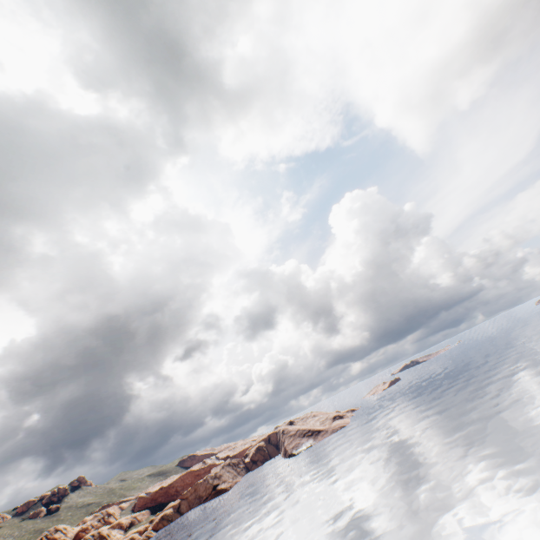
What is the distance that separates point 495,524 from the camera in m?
25.9

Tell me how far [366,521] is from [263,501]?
43.7m

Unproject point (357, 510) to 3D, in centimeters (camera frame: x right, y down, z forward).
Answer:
(1324, 3630, 4178)

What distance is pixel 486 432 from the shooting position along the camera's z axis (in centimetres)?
4549

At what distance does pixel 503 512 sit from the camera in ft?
88.0

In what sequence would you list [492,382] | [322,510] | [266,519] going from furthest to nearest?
1. [492,382]
2. [266,519]
3. [322,510]

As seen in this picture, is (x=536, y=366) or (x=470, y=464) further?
(x=536, y=366)

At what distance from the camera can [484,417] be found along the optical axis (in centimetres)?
5223

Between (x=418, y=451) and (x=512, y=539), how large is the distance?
3186 centimetres

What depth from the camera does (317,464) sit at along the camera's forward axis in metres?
78.9

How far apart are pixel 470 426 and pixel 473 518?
28.8 m

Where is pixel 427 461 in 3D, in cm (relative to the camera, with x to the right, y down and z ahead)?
(2628, 3189, 4593)

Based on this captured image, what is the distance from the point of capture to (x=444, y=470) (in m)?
40.4

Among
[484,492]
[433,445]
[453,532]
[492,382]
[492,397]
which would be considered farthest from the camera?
[492,382]

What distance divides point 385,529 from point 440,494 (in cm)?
826

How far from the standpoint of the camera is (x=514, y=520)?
25257 millimetres

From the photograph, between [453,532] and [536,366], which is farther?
[536,366]

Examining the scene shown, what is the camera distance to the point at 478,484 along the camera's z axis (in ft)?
109

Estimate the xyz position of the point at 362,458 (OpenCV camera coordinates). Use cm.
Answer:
(2158, 4393, 6427)

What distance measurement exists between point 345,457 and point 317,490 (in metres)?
17.3

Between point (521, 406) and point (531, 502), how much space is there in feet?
97.1

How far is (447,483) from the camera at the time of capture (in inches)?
1446

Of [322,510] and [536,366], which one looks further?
[536,366]
